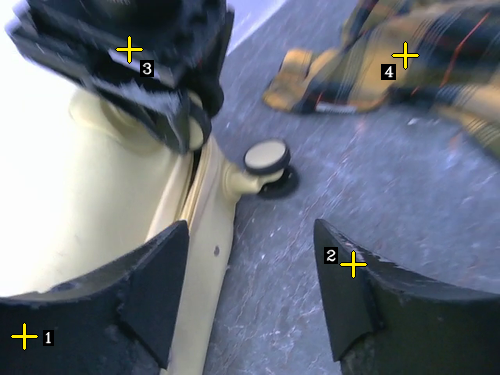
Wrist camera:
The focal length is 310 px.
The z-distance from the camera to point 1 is five centimetres.
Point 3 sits sixteen centimetres from the camera.
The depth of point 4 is thirty-two centimetres.
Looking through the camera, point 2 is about nine centimetres away.
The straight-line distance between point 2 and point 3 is sixteen centimetres.
